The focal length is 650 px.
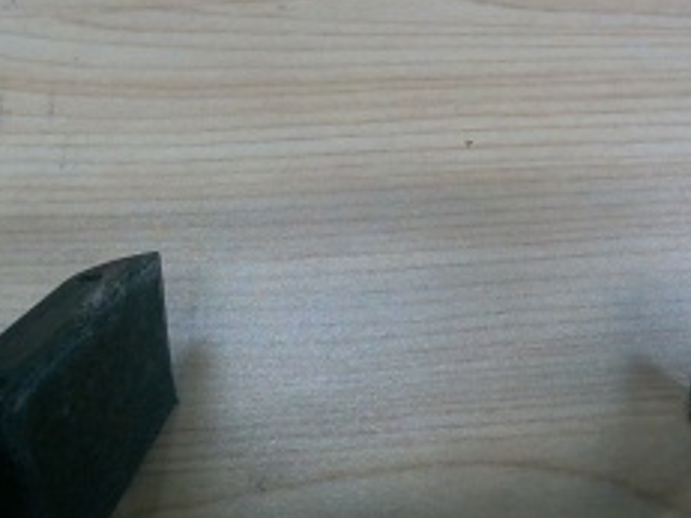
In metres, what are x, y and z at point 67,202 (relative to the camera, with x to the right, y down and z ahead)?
(-0.053, -0.011, 0.127)

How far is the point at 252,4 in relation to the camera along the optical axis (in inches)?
5.76

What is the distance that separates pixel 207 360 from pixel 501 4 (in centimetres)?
9.9

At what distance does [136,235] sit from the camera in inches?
4.86

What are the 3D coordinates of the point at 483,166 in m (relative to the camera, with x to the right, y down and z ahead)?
(0.027, -0.018, 0.126)

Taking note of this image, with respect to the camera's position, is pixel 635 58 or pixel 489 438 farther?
pixel 635 58

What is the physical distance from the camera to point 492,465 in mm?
104

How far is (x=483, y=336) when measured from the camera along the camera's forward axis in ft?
0.37

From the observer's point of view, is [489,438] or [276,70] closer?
[489,438]

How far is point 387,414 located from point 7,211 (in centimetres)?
8.2

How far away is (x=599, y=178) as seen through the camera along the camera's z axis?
0.406ft

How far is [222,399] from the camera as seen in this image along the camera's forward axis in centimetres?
11.1

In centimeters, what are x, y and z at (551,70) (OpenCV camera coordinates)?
(4.3, -4.0, 13.5)

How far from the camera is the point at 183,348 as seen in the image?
0.12 m

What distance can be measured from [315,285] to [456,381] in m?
0.03

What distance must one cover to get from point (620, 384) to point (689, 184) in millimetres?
43

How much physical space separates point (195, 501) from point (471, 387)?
0.05 meters

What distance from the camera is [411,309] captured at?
0.378 feet

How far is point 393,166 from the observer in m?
0.13

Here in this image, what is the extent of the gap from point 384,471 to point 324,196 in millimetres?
52
